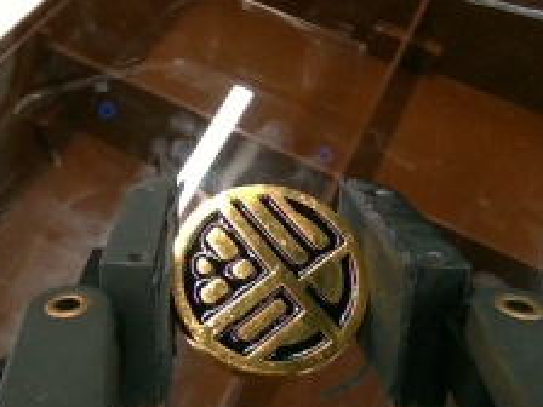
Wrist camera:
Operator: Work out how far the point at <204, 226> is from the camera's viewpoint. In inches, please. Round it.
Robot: approx. 4 inches
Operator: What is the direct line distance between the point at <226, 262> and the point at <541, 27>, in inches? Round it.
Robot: approx. 9 inches
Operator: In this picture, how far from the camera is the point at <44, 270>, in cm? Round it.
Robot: approx. 20 centimetres
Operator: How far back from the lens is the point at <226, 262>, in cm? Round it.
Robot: approx. 9 centimetres
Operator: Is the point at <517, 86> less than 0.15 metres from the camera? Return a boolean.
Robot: false
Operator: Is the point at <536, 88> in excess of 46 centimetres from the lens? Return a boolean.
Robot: false
